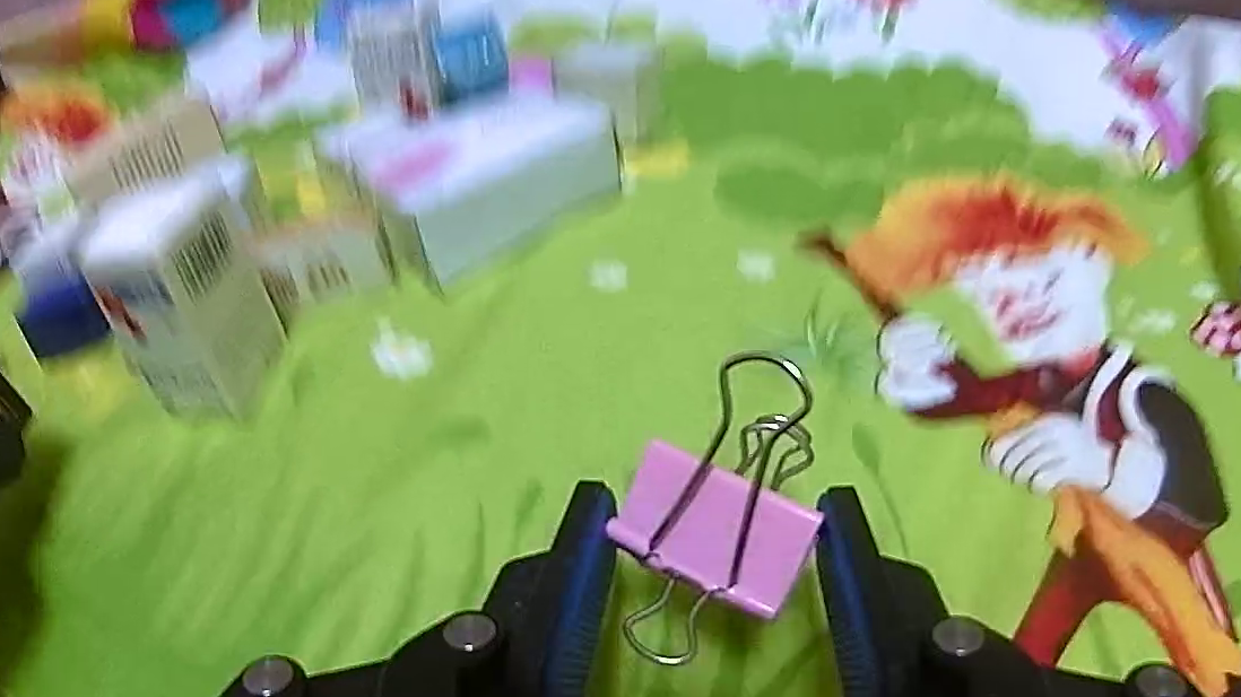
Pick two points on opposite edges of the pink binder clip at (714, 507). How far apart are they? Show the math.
Physical span ≈ 3.2 cm
Edge pixels: (638, 468), (809, 556)
Span in the image = √((809 − 638)² + (556 − 468)²) = 192 px
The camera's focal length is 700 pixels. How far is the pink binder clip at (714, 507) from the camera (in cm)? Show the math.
Depth = focal length × physical span / span in the image = 700 × 3.2 / 192 = 11.7 cm
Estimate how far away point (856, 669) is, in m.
0.085
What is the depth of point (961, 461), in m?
0.176
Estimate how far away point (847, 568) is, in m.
0.098
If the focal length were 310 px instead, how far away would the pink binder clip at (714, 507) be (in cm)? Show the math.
Depth = focal length × physical span / span in the image = 310 × 3.2 / 192 = 5.2 cm
